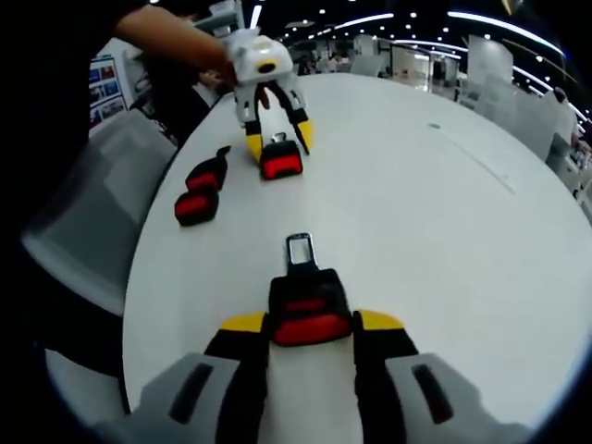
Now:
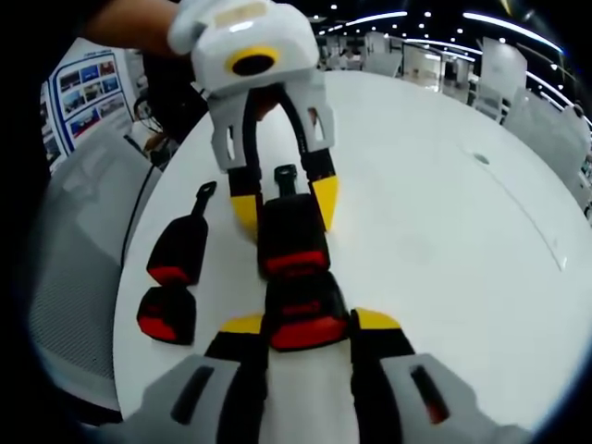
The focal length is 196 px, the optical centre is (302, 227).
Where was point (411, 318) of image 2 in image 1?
[359, 190]
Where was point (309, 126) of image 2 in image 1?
[291, 98]
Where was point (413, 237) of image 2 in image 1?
[361, 158]
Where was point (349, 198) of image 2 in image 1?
[320, 144]
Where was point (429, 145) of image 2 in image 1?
[387, 118]
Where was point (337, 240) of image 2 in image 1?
[311, 160]
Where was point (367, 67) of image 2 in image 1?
[354, 68]
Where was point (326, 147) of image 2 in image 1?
[301, 107]
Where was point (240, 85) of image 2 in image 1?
[258, 78]
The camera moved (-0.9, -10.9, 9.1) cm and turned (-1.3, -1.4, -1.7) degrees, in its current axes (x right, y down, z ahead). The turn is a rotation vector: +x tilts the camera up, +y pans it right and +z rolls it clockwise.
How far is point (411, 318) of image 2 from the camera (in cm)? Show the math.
Match in image 1: (359, 190)
Lens distortion: too large to triangulate
Estimated depth ≈ 11.5 cm
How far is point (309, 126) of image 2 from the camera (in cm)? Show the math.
Match in image 1: (291, 98)
Lens distortion: too large to triangulate
Estimated depth ≈ 13.3 cm
